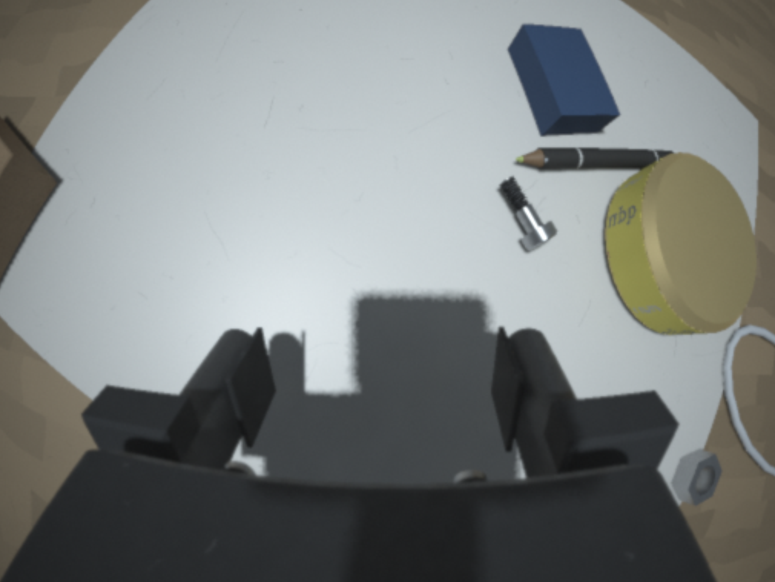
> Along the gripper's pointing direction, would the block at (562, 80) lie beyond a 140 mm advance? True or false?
False
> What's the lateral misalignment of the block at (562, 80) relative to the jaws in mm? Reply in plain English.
Seen from the wrist camera, the block at (562, 80) is offset from the fingertips by 76 mm right.
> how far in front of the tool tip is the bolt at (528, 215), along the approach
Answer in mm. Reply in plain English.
Ignoring sideways offset, the bolt at (528, 215) is ahead of the fingertips along the gripper's axis by 66 mm.
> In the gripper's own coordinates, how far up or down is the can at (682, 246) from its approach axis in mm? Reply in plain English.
Looking through the wrist camera, the vertical separation between the gripper's forward line and the can at (682, 246) is 19 mm up.
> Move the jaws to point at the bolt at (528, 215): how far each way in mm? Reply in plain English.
In the plane at right angles to the fingers, the tool must move to align with the bolt at (528, 215) by 56 mm right and 24 mm up.
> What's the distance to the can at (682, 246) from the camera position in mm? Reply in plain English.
The can at (682, 246) appears at a camera distance of 143 mm.
